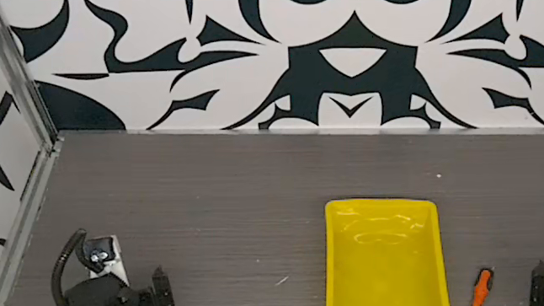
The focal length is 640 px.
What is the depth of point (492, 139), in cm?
123.5
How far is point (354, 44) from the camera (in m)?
1.135
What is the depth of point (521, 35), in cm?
113.4
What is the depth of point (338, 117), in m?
1.254
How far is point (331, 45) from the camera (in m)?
1.135
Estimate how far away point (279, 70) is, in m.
1.176
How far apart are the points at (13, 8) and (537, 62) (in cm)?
91.2
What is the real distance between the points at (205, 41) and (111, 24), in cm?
16.1
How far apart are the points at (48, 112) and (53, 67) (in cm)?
11.5
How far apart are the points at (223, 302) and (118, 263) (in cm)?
21.5
